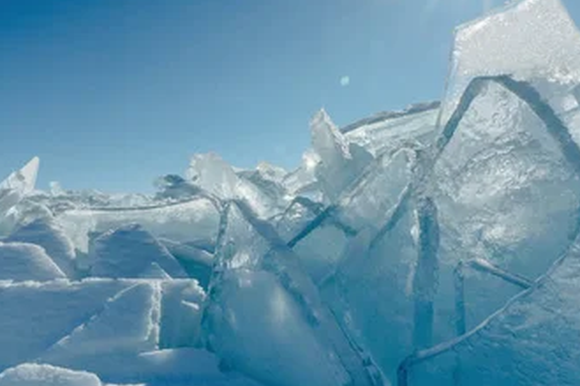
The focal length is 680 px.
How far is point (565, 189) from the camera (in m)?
1.939
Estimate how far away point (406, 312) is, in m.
2.035
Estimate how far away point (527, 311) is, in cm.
155.5
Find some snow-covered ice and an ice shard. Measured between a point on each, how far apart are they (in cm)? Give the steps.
Snow-covered ice: at (36, 385), depth ≈ 201.4 cm
Ice shard: at (503, 198), depth ≈ 203.6 cm
Gap in the image plane ≈ 150.6 cm
Depth gap = 203.6 - 201.4 = 2.2 cm
Total distance = sqrt(gap in the image plane^2 + depth gap^2) = sqrt(150.6^2 + 2.2^2) = 150.6 cm
